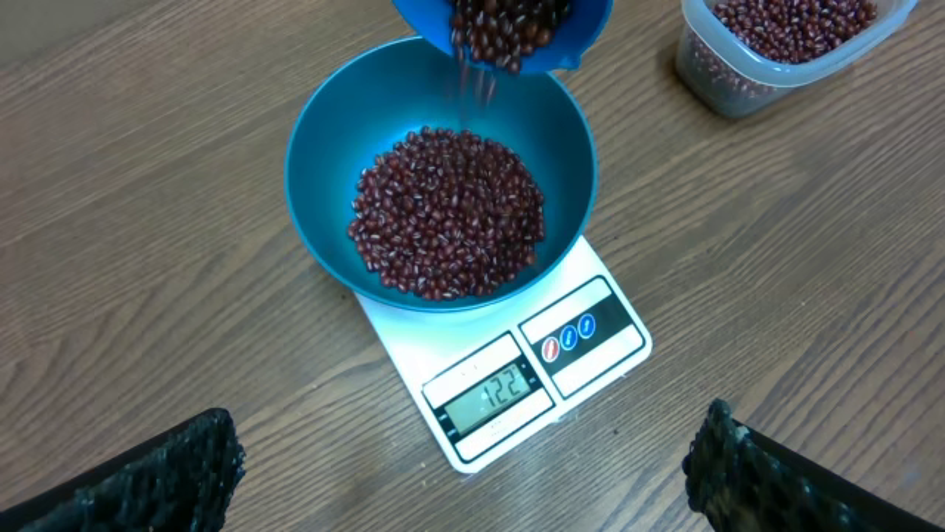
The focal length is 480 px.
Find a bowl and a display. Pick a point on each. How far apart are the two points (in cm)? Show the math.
Bowl: at (394, 93), depth ≈ 31.0 cm
Display: at (504, 389), depth ≈ 30.6 cm
Difference in the image plane ≈ 20.2 cm
Depth difference = 31.0 - 30.6 = 0.4 cm
Distance = √(difference in the image plane² + depth difference²) = √(20.2² + 0.4²) = 20.2 cm
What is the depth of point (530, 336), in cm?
31.3
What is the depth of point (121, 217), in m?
0.360
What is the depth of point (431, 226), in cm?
29.8
